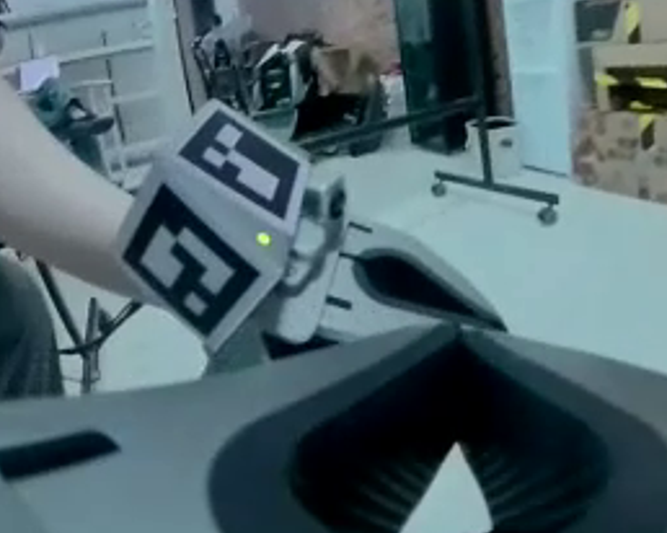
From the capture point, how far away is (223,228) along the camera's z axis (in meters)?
0.15

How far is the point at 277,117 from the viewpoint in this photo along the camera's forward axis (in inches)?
92.02

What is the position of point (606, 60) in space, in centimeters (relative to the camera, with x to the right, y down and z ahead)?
(84.4, -60.8, 90.3)

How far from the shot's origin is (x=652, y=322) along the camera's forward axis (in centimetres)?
64.1

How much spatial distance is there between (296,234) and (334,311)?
0.133 ft

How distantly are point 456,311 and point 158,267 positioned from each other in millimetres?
157

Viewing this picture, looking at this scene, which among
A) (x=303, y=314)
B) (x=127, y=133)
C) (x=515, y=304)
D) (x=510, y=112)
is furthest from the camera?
(x=127, y=133)

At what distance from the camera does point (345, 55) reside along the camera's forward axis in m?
2.96

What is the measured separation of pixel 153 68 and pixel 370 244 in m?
3.92

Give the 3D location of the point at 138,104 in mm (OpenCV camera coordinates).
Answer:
(-1863, -1329, 3426)

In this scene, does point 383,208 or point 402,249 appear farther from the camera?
point 383,208

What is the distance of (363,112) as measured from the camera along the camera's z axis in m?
2.28

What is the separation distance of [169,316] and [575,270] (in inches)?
42.50

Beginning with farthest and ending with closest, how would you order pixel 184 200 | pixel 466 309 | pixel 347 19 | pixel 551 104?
pixel 347 19 > pixel 551 104 > pixel 466 309 > pixel 184 200

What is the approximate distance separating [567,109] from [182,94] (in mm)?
3493

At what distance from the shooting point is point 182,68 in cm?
346.0

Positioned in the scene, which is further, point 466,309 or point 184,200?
point 466,309

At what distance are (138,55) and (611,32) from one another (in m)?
3.77

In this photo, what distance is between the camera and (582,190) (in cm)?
120.7

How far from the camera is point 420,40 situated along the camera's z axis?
1748 millimetres

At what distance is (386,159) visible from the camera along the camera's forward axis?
6.920 ft

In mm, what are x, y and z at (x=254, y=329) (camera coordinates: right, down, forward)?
(-34, 28, 184)

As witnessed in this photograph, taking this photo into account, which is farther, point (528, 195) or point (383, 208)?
point (383, 208)
